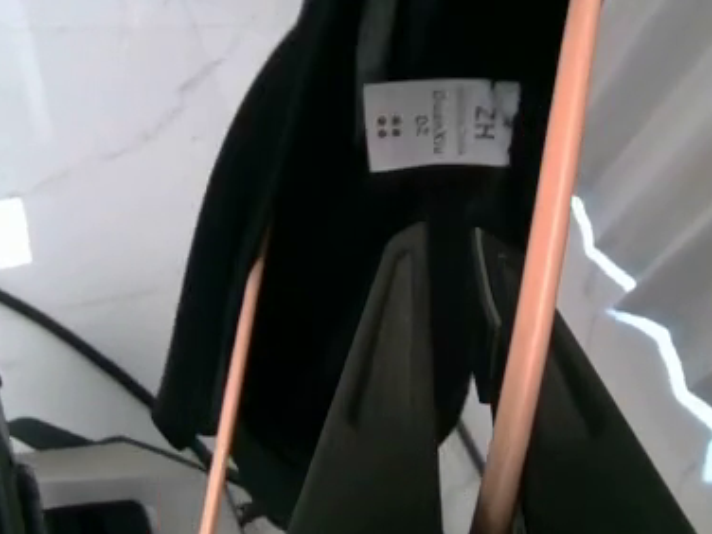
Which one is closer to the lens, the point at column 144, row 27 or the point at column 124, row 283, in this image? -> point at column 124, row 283
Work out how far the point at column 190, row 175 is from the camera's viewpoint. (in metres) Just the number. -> 1.41
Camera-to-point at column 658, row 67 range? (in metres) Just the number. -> 1.24
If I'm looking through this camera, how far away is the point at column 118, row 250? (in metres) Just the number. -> 1.27
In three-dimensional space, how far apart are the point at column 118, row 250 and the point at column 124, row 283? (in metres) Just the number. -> 0.08
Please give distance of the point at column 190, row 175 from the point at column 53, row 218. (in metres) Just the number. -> 0.29
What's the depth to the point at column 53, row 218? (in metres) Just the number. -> 1.28
